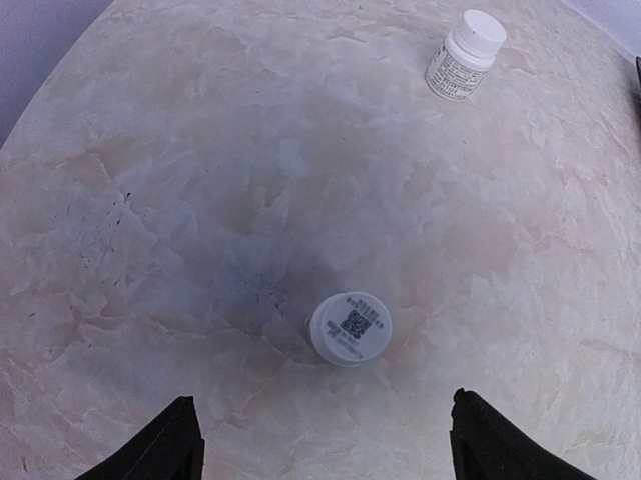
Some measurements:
- If objects were handed over in order from the top of the image to the bottom, which of the small white bottle at (466, 55) or the small white-capped bottle at (351, 325) would be handed over first?
Options: the small white-capped bottle | the small white bottle
- the small white bottle
- In standard pixel coordinates, does the small white-capped bottle at (351, 325) have a smaller x-coordinate than the small white bottle at (466, 55)?
Options: yes | no
- yes
- To push the small white bottle at (466, 55) away from the gripper, which side of it should your hand go on, left or right, as seen from the camera?
Options: left | right
- left
- Sweeping upward from the bottom border of the picture, would the small white-capped bottle at (351, 325) be reached before the small white bottle at (466, 55)?
Options: no | yes
- yes
